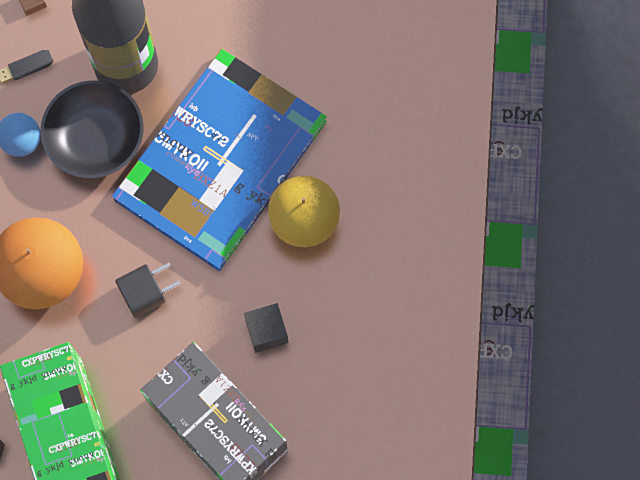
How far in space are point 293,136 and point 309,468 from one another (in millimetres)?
299

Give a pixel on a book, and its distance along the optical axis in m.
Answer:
[219,159], 1.490 m

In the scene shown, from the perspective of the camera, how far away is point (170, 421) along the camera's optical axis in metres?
1.371

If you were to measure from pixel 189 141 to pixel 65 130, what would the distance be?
0.115 metres

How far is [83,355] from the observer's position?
4.784 ft

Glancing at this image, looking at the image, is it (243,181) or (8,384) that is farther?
(243,181)

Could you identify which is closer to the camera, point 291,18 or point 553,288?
point 291,18

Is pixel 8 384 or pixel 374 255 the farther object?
pixel 374 255

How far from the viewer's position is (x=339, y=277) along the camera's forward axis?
1476 mm

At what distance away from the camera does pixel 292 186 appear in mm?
1441

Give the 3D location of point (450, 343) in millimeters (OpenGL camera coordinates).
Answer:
(116, -92, -1460)

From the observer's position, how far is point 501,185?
213.0cm

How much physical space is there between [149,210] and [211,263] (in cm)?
7.3

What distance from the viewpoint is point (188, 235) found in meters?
1.471

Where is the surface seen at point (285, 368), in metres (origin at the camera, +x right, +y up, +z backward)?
(-0.030, -0.113, -1.455)

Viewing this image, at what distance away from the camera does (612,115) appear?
5.070ft

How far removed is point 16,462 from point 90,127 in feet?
1.019

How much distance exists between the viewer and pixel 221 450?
1.364 m

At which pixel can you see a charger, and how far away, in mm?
[143, 289], 1448 mm
